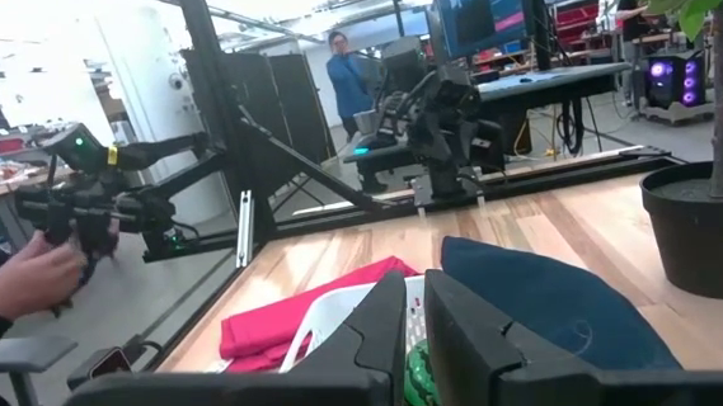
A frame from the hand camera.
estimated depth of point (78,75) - 3.4 m.
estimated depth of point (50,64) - 3.3 m.
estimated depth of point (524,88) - 1.1 m.
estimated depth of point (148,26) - 3.5 m.
